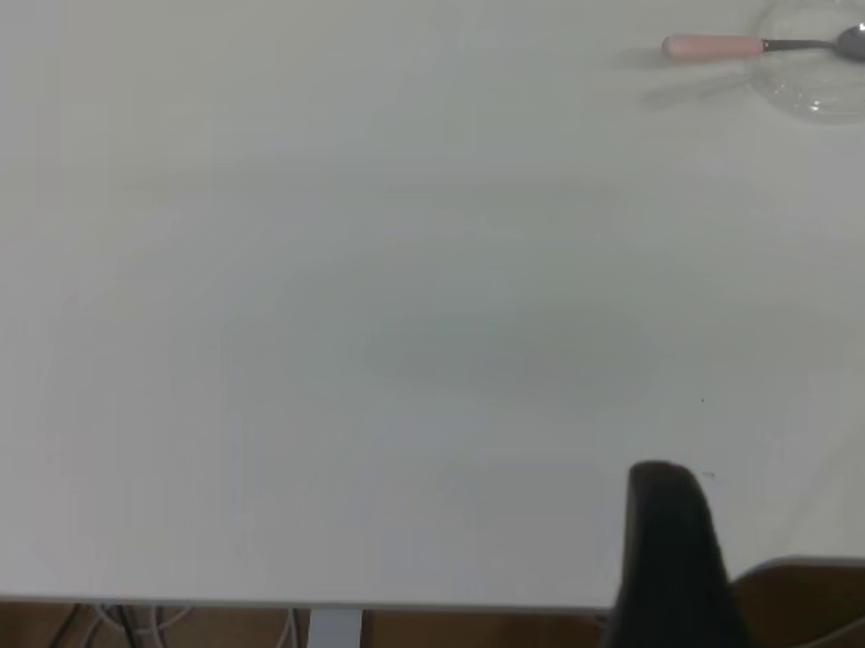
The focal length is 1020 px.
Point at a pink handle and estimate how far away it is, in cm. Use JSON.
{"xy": [682, 47], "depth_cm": 57.0}
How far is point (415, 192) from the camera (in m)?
0.533
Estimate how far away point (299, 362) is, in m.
0.492
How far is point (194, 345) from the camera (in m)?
0.497
